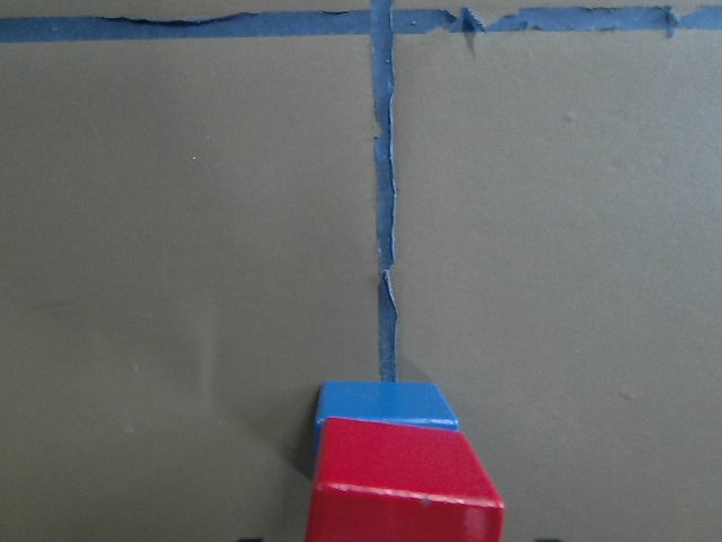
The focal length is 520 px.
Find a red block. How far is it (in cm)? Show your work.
Pixel: (392, 482)
Edge pixels: (315, 479), (490, 479)
Size in the image = 490 − 315 = 175 px
Physical size ≈ 5.0 cm
Distance = focal length × physical size / size in the image = 520 × 5.0 / 175 = 14.9 cm
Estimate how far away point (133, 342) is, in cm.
22.5
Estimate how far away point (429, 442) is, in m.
0.170
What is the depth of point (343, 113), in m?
0.222
